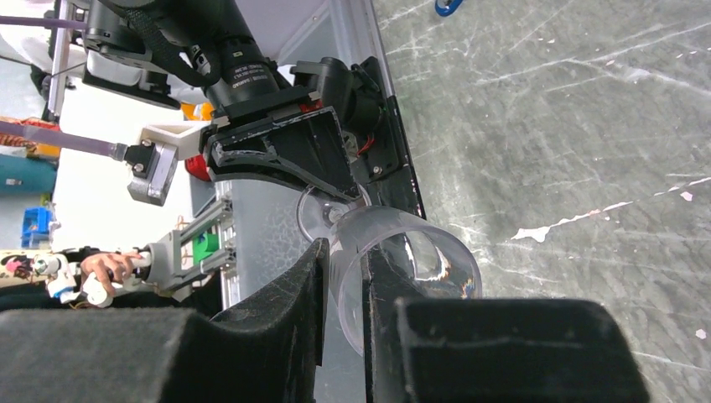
How far is the spot at pixel x=19, y=77 from me, looking through this camera?
(1) 102.3 in
(2) 68.5 in
-> (1) 102.3 in
Estimate the distance from the camera to the spot at pixel x=500, y=230.
(1) 28.1 in
(2) 16.3 in
(3) 9.4 in
-> (2) 16.3 in
Work out how far the spot at pixel x=678, y=352 is from the camera's viewpoint.
(1) 11.7 in
(2) 68.1 in
(3) 21.1 in
(4) 37.9 in
-> (1) 11.7 in
does the camera sit more than 5 in from the spot at pixel x=248, y=136
(1) Yes
(2) No
-> (1) Yes
Tell me the distance from the camera to the spot at pixel x=533, y=52.
(1) 57.2 in
(2) 30.4 in
(3) 16.2 in
(4) 8.6 in
-> (3) 16.2 in
does the spot at pixel x=660, y=173 sit closer to the lens than the spot at pixel x=422, y=74 does
(1) Yes
(2) No
-> (1) Yes
Please give distance of the spot at pixel x=19, y=77 from the spot at pixel x=500, y=230.
(1) 19.1 in
(2) 139.3 in
(3) 71.9 in
(4) 37.1 in
-> (2) 139.3 in
